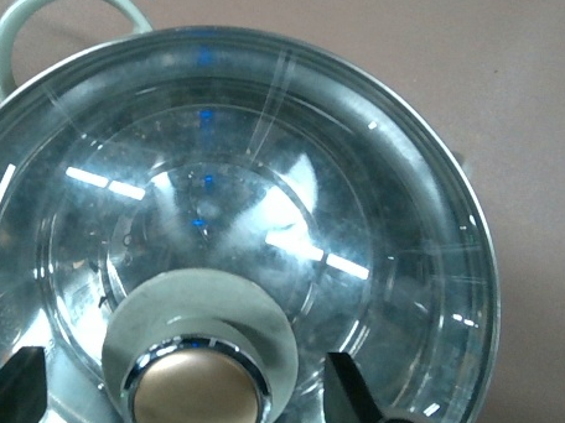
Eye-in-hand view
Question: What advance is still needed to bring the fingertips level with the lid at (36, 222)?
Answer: 5.3 cm.

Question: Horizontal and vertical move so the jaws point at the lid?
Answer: Left by 7.0 cm / up by 4.6 cm.

